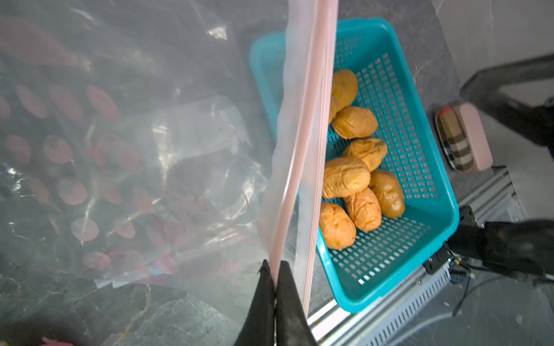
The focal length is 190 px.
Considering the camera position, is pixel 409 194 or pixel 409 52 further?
pixel 409 52

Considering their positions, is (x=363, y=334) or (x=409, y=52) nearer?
(x=363, y=334)

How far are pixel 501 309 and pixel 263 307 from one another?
0.75m

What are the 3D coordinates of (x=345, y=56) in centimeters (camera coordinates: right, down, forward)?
(12.7, -18.8, 35.6)

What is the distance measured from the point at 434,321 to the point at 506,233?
0.22 meters

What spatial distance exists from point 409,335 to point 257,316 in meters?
0.51

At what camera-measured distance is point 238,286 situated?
29.6 cm

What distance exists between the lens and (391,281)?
263mm

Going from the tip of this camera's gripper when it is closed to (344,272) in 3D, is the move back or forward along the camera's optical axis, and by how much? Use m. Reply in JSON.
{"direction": "forward", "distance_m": 0.196}

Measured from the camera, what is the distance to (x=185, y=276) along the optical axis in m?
0.28

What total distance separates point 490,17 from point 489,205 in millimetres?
457

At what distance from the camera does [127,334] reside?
25.4cm

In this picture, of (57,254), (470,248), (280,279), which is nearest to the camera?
(280,279)

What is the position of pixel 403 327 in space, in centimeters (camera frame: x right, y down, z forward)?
(25.4, 30.4, 38.7)

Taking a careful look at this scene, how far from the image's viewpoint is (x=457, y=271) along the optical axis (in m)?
0.45

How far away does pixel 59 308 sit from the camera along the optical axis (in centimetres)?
23.7

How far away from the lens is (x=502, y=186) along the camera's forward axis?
53.5 cm

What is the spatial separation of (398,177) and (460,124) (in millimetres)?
264

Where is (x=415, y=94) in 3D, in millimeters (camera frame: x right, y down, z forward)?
(231, -111, 321)

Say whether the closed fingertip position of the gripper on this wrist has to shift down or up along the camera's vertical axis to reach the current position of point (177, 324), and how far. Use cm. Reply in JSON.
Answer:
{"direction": "down", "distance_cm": 16.0}

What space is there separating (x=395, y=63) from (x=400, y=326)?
0.47 m

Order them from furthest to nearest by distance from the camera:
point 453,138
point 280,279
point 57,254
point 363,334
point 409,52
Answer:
point 409,52
point 453,138
point 363,334
point 57,254
point 280,279

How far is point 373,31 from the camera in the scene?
0.32m

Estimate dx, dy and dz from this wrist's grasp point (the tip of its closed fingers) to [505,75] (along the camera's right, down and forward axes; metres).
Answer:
(0.123, -0.096, 0.008)

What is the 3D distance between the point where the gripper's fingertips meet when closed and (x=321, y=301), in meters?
0.31

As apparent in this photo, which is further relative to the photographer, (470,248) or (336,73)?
(470,248)

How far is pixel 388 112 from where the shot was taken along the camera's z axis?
1.174ft
